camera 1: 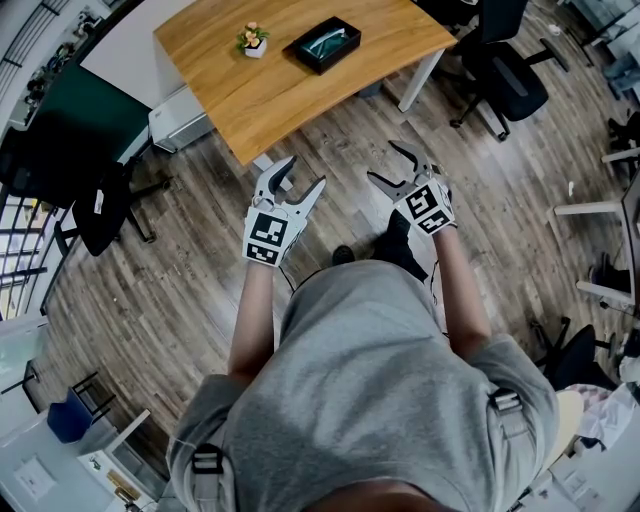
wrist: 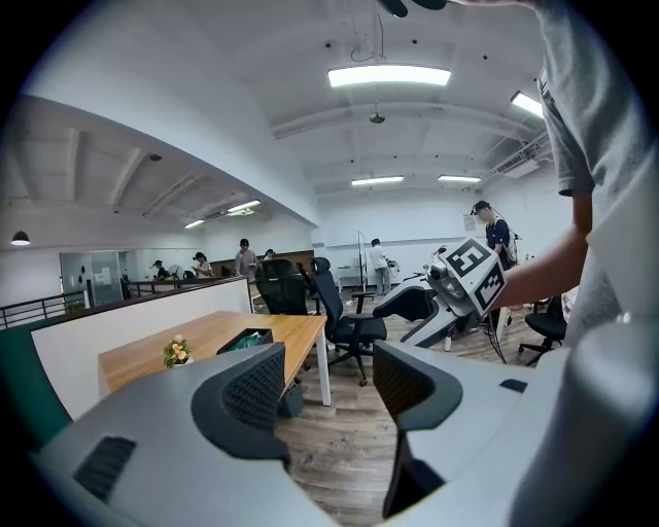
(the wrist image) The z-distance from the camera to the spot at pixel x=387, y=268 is 379 centimeters.
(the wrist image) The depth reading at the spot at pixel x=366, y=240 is 472 centimeters.
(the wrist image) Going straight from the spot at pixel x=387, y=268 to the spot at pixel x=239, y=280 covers 334 centimeters.
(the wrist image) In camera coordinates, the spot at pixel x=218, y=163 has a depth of 126 centimeters.
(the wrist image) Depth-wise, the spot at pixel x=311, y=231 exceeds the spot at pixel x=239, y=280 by 350 centimeters.
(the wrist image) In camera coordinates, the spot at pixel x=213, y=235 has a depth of 565 centimeters.
